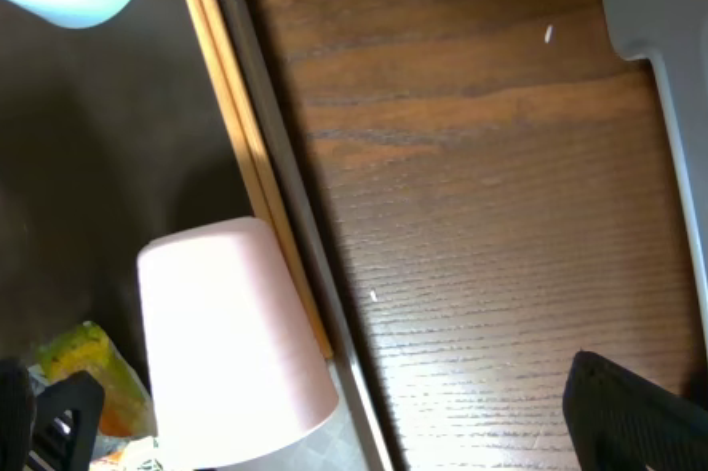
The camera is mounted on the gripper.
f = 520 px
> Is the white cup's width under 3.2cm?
Nope
